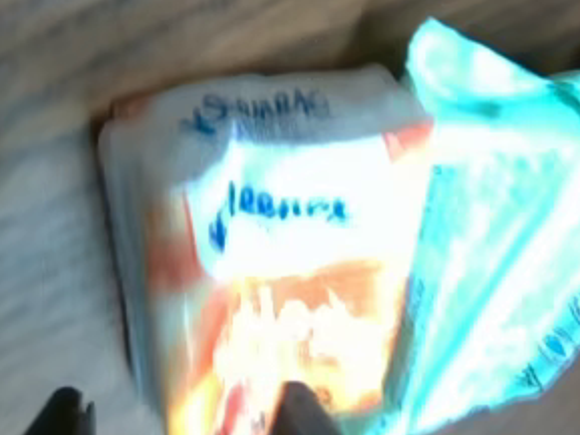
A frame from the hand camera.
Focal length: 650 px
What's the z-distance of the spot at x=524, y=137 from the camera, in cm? 11.8 centimetres
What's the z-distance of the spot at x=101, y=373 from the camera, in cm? 14.1 centimetres
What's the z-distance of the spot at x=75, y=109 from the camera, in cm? 10.2 centimetres
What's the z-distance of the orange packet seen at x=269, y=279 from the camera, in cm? 10.8 centimetres
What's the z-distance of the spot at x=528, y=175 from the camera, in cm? 12.4 centimetres
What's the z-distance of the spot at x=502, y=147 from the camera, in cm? 11.8 centimetres
